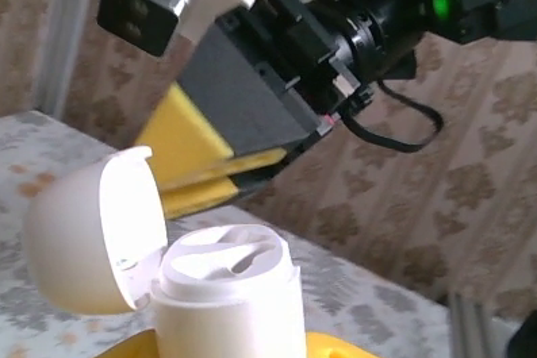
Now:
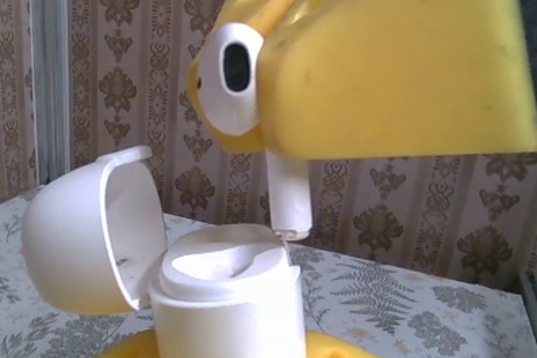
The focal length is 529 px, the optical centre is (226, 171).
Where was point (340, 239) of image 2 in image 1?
[302, 225]
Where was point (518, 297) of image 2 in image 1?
[445, 310]
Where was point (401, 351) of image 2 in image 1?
[338, 331]
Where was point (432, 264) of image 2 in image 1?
[377, 265]
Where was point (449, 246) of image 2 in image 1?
[396, 254]
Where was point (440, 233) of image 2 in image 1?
[391, 240]
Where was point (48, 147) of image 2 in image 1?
[47, 76]
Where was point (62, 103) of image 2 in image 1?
[73, 37]
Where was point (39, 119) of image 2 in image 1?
[46, 47]
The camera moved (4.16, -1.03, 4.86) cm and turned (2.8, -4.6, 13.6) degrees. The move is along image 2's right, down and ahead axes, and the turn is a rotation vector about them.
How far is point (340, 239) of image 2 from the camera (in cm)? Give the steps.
Match in image 1: (302, 225)
Lens distortion: small
Without the rotation = (302, 225) rotated by (-2.8, 4.6, -13.6) degrees = (360, 227)
Shift in x = 360 - 340 = 20 px
Pixels from centre = 360 - 226 = 134 px
Depth = (focal length × move right - pixels from centre × move ahead) / shift = (529 × 4.16 - 134 × 4.86) / 20 = (2200.64 - 651.24) / 20 = 1549.4 / 20 = 77.5 cm
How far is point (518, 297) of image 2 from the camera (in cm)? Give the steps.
Match in image 1: (445, 310)
Lens distortion: small
Without the rotation = (445, 310) rotated by (-2.8, 4.6, -13.6) degrees = (531, 280)
Shift in y = 280 - 297 = -17 px
Pixels from centre = 280 - 171 = 109 px
Depth = (focal length × move down - pixels from centre × move ahead) / shift = (529 × (-1.03) - 109 × 4.86) / (-17) = (-544.87 - 529.74) / (-17) = -1074.61 / (-17) = 63.2 cm
